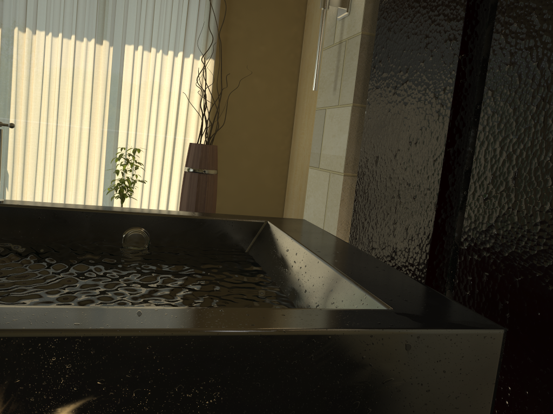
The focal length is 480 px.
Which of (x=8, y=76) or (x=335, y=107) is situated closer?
(x=335, y=107)

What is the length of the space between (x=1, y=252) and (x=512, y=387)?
1.40 m

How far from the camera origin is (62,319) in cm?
66

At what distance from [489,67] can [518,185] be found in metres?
0.35

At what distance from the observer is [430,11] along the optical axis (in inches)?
63.3

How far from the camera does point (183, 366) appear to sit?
2.21 feet

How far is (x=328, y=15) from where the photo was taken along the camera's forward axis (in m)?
2.47

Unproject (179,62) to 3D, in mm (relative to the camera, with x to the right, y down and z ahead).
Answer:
(-740, -1041, 3634)

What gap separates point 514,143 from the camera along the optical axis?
3.95ft

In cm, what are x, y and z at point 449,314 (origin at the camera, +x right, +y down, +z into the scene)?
(31, 21, 87)

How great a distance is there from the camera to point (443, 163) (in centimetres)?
148

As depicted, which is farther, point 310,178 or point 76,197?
point 76,197

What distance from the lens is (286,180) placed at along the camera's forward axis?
158 inches

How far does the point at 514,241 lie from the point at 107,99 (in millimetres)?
3079

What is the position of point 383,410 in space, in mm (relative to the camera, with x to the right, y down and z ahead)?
(172, 341, 774)

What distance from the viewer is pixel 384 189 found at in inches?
71.5

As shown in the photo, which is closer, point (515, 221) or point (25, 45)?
point (515, 221)

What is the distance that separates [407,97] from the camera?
5.60 feet

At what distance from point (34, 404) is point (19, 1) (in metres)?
3.45

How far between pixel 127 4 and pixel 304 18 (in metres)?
1.37

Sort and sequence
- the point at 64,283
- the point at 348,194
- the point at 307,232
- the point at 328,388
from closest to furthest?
1. the point at 328,388
2. the point at 64,283
3. the point at 307,232
4. the point at 348,194

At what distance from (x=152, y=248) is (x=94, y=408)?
3.17 feet

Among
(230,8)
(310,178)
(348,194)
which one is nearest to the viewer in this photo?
(348,194)
